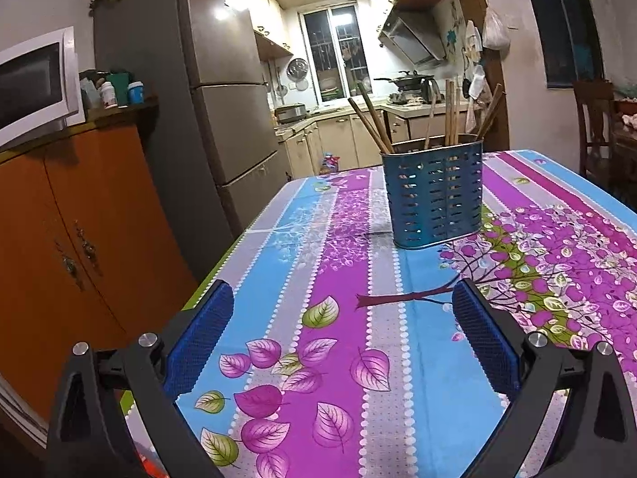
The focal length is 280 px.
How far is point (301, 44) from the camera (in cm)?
319.8
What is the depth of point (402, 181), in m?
0.36
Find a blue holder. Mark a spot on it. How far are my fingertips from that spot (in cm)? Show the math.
Where the fingertips would meet: at (341, 273), depth ≈ 13.1 cm
Blue holder: at (433, 185), depth ≈ 35.2 cm
Ahead = object depth - fingertip depth = 35.2 - 13.1 = 22.1 cm
Right of the fingertips ≈ 12.2 cm
Down from the fingertips ≈ -5.5 cm
Straight-line distance = sqrt(ahead^2 + right^2 + down^2) = sqrt(22.1^2 + 12.2^2 + (-5.5)^2) = 25.8 cm
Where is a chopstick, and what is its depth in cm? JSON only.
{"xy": [370, 130], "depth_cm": 37.6}
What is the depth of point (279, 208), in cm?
65.2
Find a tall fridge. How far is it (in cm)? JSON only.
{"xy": [216, 163], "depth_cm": 86.6}
